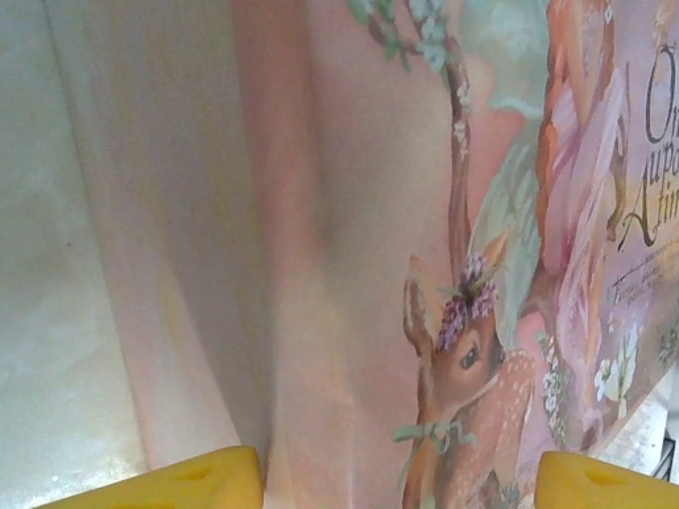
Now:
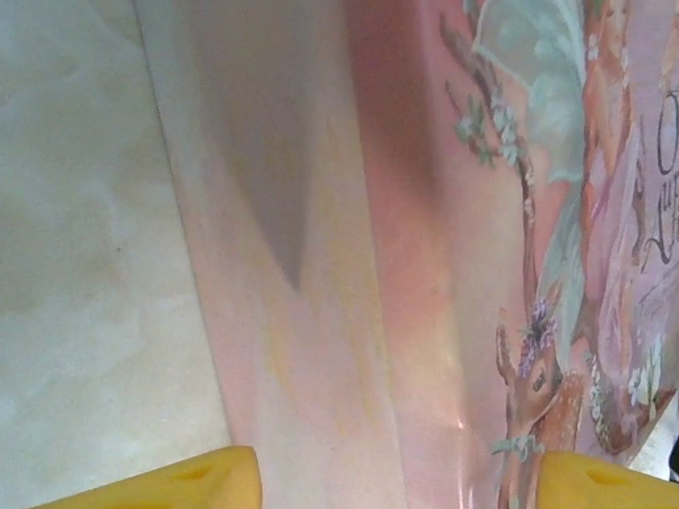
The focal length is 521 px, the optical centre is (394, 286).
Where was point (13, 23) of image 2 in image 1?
out of view
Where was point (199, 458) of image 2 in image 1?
on the gripper
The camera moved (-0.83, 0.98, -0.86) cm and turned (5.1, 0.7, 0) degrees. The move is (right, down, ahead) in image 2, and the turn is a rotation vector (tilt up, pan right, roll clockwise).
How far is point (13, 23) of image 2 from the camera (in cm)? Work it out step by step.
Match in image 1: out of view, so can't triangulate
Depth ≈ 10.4 cm
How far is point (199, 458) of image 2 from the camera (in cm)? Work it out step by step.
Match in image 1: it moves with the camera, so can't triangulate
Depth ≈ 8.5 cm
